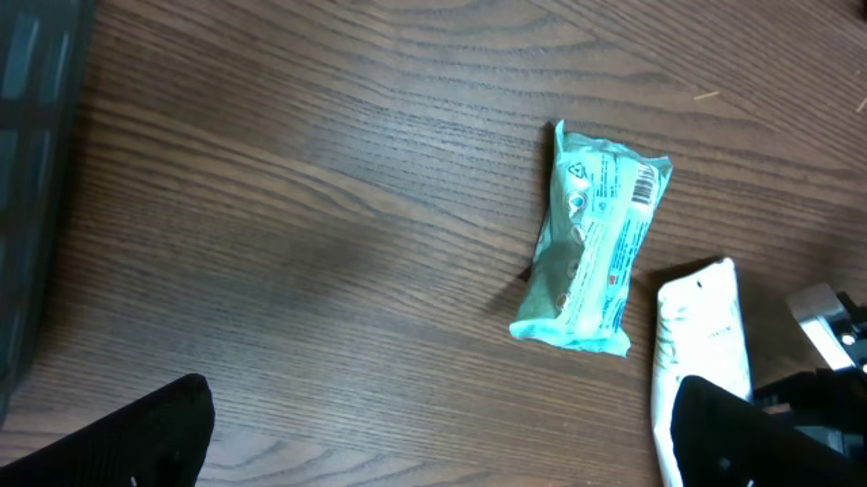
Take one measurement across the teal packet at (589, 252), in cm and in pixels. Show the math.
Real size ≈ 12.3 cm
Edges: (567, 348), (615, 142)
Size in the image = √((615 − 567)² + (348 − 142)²) = 212 px
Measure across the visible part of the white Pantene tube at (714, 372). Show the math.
Real size ≈ 6.6 cm
Edges: (653, 372), (748, 372)
Size in the image = 748 − 653 = 95 px
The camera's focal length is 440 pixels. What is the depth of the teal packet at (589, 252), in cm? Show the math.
Depth = focal length × real size / size in the image = 440 × 12.3 / 212 = 25.5 cm
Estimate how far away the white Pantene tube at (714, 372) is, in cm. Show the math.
Depth = focal length × real size / size in the image = 440 × 6.6 / 95 = 30.6 cm
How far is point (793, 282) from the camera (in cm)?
32.8
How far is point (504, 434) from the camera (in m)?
0.297
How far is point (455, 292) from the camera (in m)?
0.265
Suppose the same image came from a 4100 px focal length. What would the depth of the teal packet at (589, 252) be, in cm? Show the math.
Depth = focal length × real size / size in the image = 4100 × 12.3 / 212 = 237.9 cm
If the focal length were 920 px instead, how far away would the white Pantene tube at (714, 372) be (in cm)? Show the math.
Depth = focal length × real size / size in the image = 920 × 6.6 / 95 = 63.9 cm
